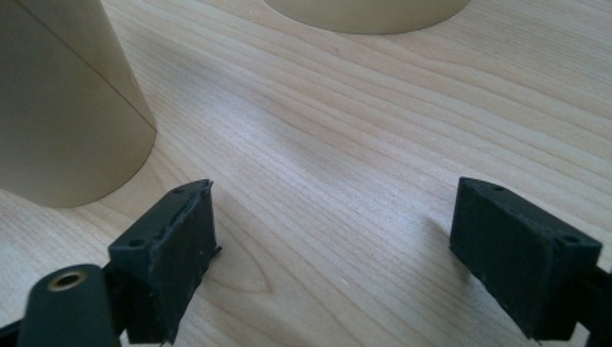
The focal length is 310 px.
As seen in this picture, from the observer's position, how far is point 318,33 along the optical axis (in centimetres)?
15.4

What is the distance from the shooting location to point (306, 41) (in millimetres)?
152

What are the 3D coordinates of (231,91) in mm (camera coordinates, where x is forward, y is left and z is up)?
(136, 32, 35)

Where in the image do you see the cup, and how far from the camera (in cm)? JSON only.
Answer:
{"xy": [65, 109], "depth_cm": 7.9}

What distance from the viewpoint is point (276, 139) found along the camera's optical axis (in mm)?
123

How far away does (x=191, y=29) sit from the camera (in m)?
0.157

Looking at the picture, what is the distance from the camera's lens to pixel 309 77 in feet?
0.459

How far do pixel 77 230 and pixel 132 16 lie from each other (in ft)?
0.383

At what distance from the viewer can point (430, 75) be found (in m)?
0.140

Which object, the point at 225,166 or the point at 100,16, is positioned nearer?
the point at 100,16

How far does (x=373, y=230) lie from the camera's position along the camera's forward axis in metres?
0.104

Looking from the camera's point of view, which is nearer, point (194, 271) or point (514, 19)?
point (194, 271)

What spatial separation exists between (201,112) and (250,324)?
0.276 feet

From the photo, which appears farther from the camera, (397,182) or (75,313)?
(397,182)

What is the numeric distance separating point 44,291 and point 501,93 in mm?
161

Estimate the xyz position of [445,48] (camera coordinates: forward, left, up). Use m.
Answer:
(0.149, -0.067, 0.059)

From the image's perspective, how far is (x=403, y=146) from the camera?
0.121m
